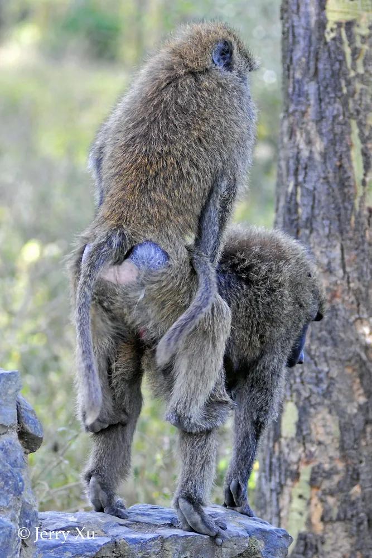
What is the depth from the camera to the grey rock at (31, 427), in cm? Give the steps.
Edges: (19, 394), (30, 453)
Physical size parallel to the image plane ≈ 25.4 cm
Apparent size = √((30 − 19)² + (453 − 394)²) = 60 px
Focal length ≈ 1620 px
Depth = focal length × physical size ÷ apparent size = 1620 × 25.4 ÷ 60 = 685.8 cm
